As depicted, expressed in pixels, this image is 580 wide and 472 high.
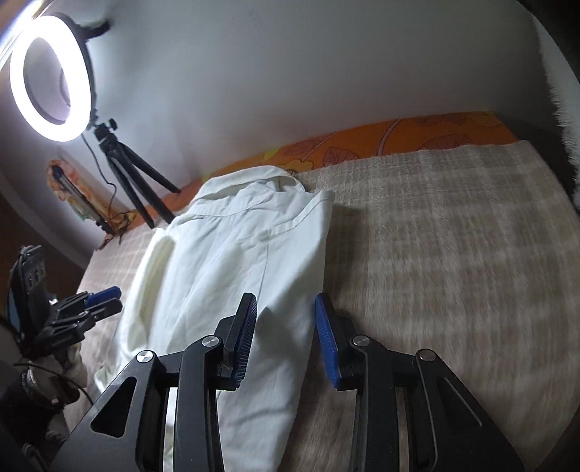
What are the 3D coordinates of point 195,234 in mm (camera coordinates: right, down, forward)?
(-102, -7, 236)

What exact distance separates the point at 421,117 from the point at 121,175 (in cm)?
42.3

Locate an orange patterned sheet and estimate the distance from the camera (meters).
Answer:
[399,138], 0.186 meters

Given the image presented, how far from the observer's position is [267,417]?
0.095m

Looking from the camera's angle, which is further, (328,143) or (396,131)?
(328,143)

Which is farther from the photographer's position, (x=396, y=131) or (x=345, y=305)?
(x=396, y=131)

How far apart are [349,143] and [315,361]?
8.28 inches

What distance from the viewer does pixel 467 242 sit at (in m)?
0.105

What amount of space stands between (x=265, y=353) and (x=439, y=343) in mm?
96

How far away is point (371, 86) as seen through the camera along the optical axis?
18.5 cm

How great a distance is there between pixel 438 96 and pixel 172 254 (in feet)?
1.176

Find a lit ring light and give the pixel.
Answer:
(51, 76)

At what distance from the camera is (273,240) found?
0.163m

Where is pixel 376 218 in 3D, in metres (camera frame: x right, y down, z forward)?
(0.064, -0.015, 0.148)

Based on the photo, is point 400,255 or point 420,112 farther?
point 420,112

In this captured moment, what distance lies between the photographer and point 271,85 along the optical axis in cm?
21.2

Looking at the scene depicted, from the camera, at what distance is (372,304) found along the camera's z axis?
11.8 centimetres

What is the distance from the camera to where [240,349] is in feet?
0.253

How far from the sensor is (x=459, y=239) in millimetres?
109
